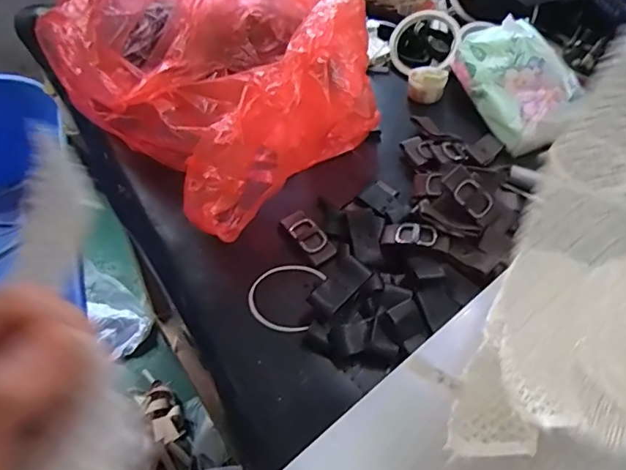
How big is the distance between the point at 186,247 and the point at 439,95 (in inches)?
13.97

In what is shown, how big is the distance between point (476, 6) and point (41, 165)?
0.599 metres

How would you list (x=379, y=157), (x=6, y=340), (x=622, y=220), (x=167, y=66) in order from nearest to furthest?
(x=6, y=340) < (x=622, y=220) < (x=167, y=66) < (x=379, y=157)

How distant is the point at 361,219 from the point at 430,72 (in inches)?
9.51

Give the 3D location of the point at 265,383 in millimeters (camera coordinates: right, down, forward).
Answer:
(-37, 119, 421)

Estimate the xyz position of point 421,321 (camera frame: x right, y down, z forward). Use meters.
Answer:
(0.092, 0.071, 0.423)

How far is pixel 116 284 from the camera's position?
1274mm

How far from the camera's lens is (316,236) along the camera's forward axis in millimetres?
491

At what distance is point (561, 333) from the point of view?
27.9 cm

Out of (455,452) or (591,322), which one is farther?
(455,452)

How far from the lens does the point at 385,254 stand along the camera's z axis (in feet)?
1.572

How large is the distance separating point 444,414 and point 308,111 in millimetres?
247

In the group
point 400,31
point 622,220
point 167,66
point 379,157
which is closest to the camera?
point 622,220

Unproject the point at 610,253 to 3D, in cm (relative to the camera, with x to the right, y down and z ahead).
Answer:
(16.4, 1.0, 27.1)

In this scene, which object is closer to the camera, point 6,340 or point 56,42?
point 6,340

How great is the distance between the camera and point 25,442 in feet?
0.604

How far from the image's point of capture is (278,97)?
410 mm

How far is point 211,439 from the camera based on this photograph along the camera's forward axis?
103.1cm

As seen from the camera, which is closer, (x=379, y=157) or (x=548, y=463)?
(x=548, y=463)

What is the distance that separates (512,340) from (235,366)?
9.64 inches

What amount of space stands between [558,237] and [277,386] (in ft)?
0.803

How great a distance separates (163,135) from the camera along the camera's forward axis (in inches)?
22.63

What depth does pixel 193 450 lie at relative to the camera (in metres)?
1.023
